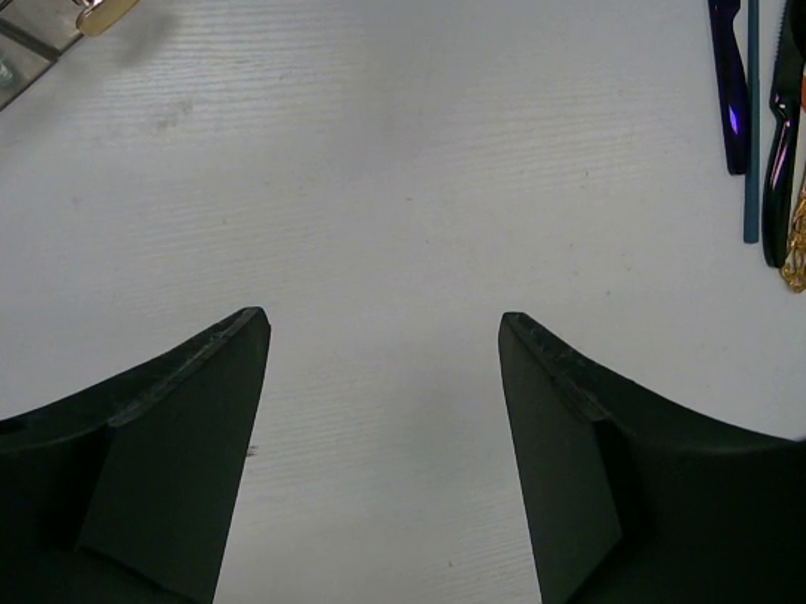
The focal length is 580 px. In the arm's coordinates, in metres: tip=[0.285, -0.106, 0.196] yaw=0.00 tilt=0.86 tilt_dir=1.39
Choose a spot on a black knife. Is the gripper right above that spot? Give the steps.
Black knife: at (794, 23)
Where the gripper would land: (331, 272)
Gap right in the picture ≈ 0.286 m
Gap up in the picture ≈ 0.153 m
Picture right, in the arm's axes = (cos(yaw), sin(yaw)) = (cos(0.00), sin(0.00)) = (1.000, 0.000)
Picture up, in the arm's axes = (-sin(yaw), cos(yaw)) = (0.000, 1.000)
Move = gap right × picture right + gap up × picture up = 0.286 × (1.000, 0.000) + 0.153 × (0.000, 1.000) = (0.286, 0.153) m
Goal = tip + move = (0.285, -0.106) + (0.286, 0.153) = (0.571, 0.047) m
Length of the move = √(0.286² + 0.153²) = 0.324 m
Lined up (within 0.02 m)? 0.324 ≥ 0.02, so no
